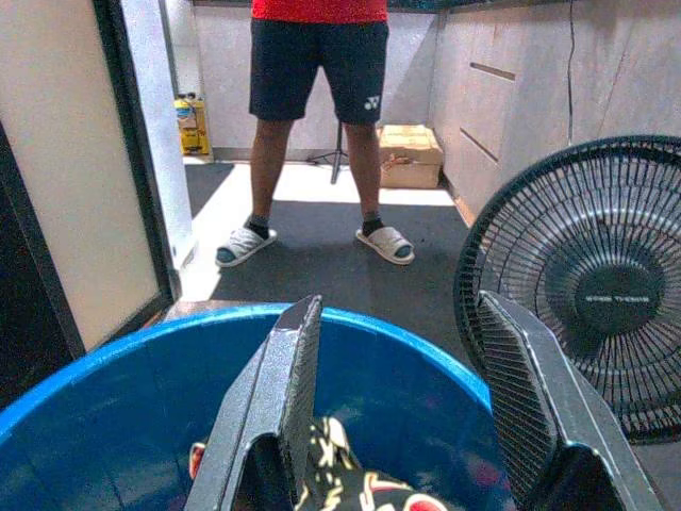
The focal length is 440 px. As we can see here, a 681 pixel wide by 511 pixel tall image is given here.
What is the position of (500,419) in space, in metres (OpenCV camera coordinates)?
(0.033, 0.033, 0.090)

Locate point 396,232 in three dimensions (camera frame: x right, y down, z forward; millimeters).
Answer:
(181, -90, 1475)

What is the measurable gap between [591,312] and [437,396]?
264 millimetres

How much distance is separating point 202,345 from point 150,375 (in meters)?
0.041

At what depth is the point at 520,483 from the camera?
3.10 inches

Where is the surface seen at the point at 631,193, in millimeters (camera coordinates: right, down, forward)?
(304, -70, 455)

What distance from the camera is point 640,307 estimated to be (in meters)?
0.461

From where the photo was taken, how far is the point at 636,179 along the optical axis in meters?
0.452

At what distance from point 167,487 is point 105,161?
0.772 meters

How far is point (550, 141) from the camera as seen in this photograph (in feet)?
3.400

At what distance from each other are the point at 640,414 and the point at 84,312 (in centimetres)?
96.8

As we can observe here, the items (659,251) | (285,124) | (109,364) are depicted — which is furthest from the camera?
(285,124)

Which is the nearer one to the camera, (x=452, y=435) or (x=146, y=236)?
(x=452, y=435)

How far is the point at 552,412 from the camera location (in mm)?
70

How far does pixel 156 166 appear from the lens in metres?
1.069

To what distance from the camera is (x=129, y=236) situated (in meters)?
1.008

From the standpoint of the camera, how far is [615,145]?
44.8 cm

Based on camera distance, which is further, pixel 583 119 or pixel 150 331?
pixel 583 119

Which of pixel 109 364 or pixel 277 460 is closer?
pixel 277 460

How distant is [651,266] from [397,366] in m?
0.318

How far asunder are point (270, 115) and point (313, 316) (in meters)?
1.217

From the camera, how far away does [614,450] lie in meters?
0.065

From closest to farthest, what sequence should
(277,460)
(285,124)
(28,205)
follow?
1. (277,460)
2. (28,205)
3. (285,124)
